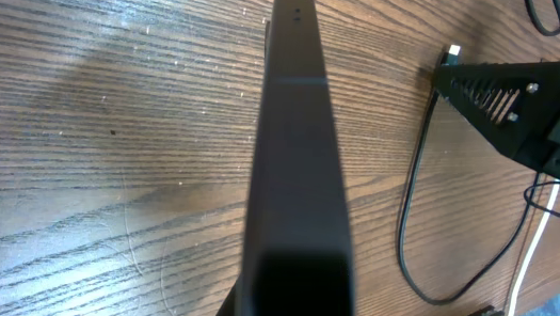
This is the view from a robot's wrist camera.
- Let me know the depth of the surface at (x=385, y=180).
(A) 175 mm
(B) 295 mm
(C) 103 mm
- (B) 295 mm
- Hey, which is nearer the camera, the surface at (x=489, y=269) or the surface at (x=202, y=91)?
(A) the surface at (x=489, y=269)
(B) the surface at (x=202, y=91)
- (B) the surface at (x=202, y=91)
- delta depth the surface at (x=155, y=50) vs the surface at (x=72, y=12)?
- 23 mm
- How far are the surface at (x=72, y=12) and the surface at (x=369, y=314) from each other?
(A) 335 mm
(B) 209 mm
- (A) 335 mm
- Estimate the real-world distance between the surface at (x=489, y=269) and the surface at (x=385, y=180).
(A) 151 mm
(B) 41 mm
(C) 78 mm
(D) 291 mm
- (D) 291 mm
